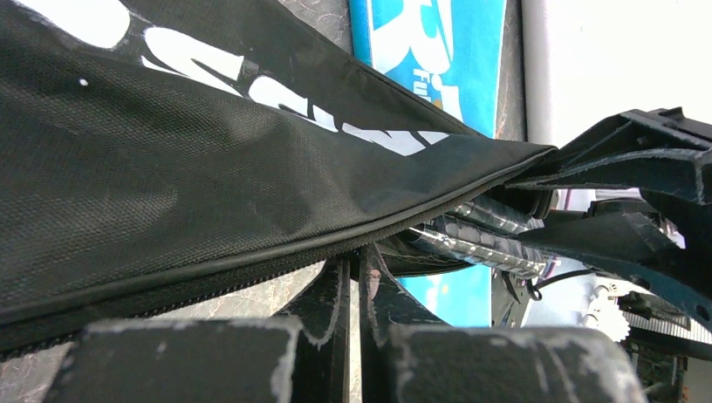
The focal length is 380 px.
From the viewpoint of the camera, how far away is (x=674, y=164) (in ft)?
0.519

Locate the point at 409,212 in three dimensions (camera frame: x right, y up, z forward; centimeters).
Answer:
(1.9, -0.4, 13.3)

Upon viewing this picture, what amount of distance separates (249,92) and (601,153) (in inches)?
7.17

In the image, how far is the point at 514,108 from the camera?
1.503 ft

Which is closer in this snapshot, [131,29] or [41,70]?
[41,70]

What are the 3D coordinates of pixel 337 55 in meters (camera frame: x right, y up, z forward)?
(-0.011, 0.085, 0.219)

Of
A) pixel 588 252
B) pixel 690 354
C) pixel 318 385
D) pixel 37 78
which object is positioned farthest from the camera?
pixel 690 354

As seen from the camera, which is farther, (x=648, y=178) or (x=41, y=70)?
(x=648, y=178)

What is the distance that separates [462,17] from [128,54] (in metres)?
0.273

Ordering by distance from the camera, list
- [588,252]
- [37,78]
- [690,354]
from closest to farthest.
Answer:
[37,78] < [588,252] < [690,354]

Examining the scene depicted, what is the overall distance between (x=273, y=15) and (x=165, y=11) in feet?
0.174

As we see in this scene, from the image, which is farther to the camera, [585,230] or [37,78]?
[585,230]

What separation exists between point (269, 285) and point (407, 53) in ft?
0.624

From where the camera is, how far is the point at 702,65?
50.4 centimetres

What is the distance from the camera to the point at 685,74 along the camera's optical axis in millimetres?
496

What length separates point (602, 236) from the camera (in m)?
0.226

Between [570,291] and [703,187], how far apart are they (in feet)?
2.016

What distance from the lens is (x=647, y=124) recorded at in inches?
7.36

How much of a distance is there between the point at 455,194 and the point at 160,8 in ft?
0.474

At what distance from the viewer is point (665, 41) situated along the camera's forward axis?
0.458m

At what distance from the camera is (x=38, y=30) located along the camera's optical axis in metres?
0.121

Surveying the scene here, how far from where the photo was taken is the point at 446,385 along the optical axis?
0.030 metres

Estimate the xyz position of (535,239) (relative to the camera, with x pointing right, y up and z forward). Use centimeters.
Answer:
(11.1, -2.3, 23.1)
